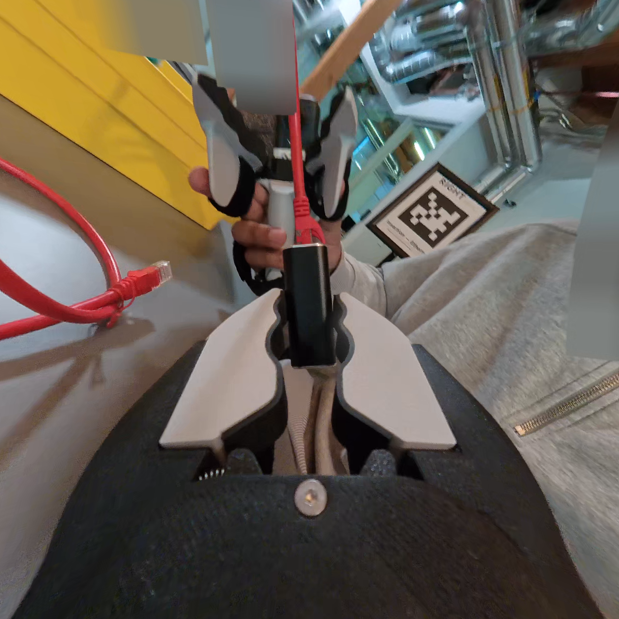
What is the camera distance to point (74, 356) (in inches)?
5.03

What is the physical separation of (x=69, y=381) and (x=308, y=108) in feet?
0.952

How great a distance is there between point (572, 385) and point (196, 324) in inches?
12.33

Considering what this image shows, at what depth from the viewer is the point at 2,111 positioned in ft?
0.700

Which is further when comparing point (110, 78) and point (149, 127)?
point (149, 127)

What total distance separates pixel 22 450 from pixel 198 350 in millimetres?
71

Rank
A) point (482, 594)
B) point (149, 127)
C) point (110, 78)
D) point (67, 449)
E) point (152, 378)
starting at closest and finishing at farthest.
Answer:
1. point (482, 594)
2. point (67, 449)
3. point (152, 378)
4. point (110, 78)
5. point (149, 127)

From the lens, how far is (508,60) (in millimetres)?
1971

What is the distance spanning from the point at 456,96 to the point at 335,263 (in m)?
3.877

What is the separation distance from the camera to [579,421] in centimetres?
21.3

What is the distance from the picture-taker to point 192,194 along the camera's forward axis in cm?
31.6

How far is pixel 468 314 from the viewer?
291 mm

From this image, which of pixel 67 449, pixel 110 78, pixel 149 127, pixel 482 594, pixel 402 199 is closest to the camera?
pixel 482 594

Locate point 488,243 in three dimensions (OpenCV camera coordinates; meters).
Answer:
(0.225, -0.082, 0.337)

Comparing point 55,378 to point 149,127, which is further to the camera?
point 149,127

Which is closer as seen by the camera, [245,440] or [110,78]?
[245,440]

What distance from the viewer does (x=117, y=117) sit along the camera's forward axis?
0.827 feet

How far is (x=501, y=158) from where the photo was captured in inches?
108.22

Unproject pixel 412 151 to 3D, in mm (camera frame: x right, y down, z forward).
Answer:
(1527, -2323, 4009)

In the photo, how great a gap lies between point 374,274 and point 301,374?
0.196m

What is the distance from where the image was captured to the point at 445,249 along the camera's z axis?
388mm

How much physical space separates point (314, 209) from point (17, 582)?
0.232m

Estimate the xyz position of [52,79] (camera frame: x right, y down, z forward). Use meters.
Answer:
(-0.207, -0.185, 0.225)
